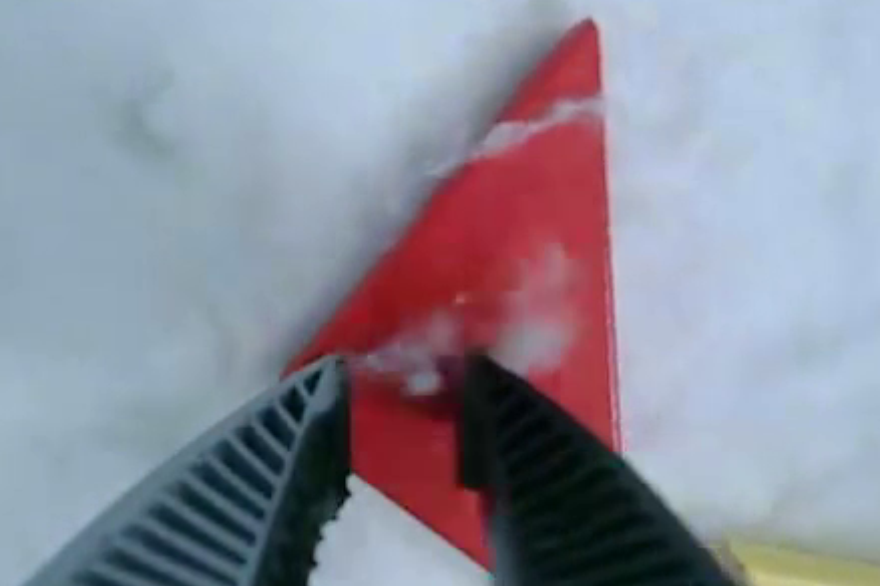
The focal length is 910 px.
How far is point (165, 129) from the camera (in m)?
0.12
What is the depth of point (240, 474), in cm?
10.3
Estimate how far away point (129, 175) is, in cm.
12.5
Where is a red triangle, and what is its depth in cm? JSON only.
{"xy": [501, 267], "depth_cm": 12.3}
